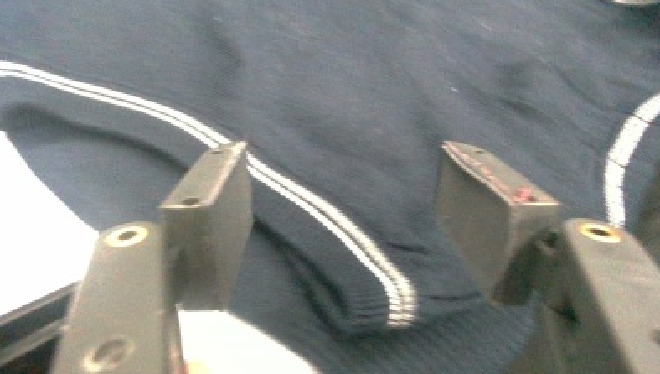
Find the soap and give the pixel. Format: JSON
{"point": null}
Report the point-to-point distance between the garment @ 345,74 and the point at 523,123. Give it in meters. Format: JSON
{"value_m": 0.106}
